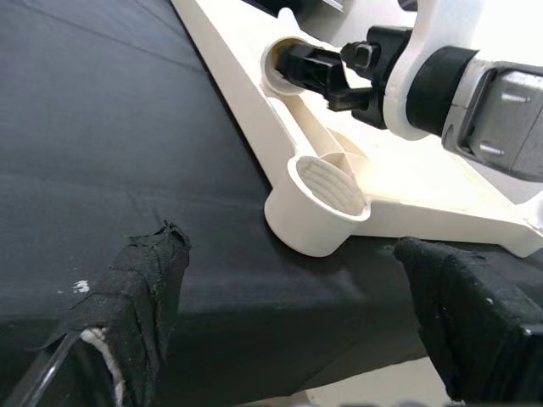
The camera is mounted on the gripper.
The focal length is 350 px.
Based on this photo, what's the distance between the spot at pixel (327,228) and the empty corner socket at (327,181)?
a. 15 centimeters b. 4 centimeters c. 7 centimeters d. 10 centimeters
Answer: b. 4 centimeters
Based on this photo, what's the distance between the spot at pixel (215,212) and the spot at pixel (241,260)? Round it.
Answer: 4 centimeters
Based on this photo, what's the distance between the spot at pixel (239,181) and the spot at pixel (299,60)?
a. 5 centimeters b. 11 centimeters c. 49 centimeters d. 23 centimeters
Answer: b. 11 centimeters
